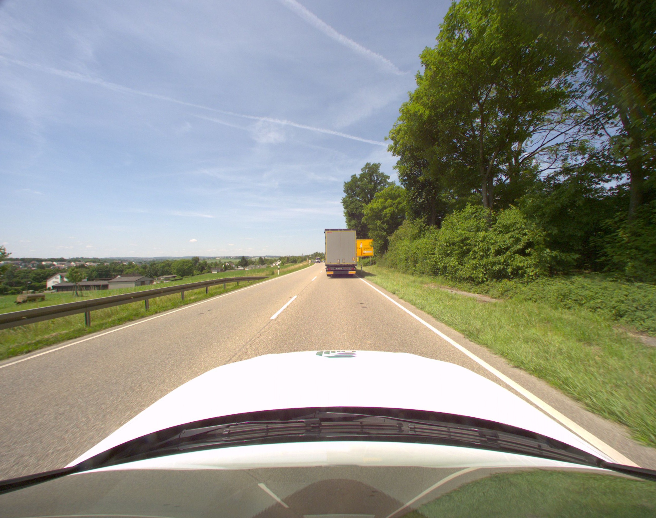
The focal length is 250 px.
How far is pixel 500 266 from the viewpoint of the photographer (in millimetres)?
9530

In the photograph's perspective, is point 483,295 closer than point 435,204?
Yes

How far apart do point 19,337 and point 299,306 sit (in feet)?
24.1

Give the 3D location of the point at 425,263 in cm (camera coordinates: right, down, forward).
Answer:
(620, 41, 1646)

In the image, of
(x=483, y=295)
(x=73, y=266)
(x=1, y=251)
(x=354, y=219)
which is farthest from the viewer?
(x=354, y=219)

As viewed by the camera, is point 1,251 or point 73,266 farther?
point 73,266

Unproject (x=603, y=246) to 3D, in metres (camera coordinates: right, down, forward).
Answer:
(7.82, -0.32, 7.08)

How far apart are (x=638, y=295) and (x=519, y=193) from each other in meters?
9.88

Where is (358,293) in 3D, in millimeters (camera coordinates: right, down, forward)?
(1166, 1582, 11017)

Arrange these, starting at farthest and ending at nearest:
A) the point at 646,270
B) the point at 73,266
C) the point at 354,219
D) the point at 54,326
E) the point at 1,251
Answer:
1. the point at 354,219
2. the point at 73,266
3. the point at 1,251
4. the point at 54,326
5. the point at 646,270

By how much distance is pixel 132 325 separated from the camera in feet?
21.7

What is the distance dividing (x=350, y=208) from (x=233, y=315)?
41849 millimetres

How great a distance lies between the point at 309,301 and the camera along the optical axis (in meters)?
8.94

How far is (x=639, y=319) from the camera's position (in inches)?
198

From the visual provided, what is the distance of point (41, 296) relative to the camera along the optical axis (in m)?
30.4

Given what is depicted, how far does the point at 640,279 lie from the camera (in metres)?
6.17

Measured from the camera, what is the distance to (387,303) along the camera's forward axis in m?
8.45

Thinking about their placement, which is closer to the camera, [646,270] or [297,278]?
[646,270]

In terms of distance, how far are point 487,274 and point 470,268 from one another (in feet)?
2.62

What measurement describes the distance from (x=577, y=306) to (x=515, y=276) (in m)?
3.50

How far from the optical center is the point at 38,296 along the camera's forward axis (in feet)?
98.6

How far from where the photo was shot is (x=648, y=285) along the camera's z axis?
5563 mm

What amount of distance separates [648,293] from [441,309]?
13.6 feet
